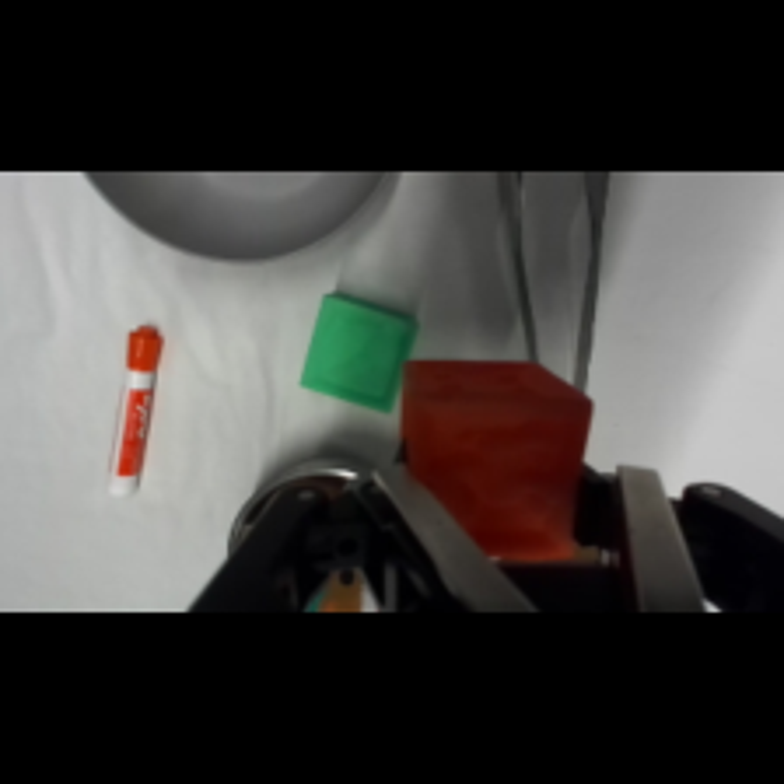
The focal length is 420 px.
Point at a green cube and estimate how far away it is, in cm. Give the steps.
Pixel: (358, 355)
Edges: (344, 396), (374, 307)
Span in the image = √((374 − 344)² + (396 − 307)²) = 94 px
Real span ≈ 5.5 cm
Depth = focal length × real span ÷ span in the image = 420 × 5.5 ÷ 94 = 24.6 cm
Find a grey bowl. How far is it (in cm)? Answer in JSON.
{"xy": [232, 215], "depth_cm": 26.2}
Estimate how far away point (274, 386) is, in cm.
30.0
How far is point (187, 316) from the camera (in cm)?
28.9
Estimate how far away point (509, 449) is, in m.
0.124
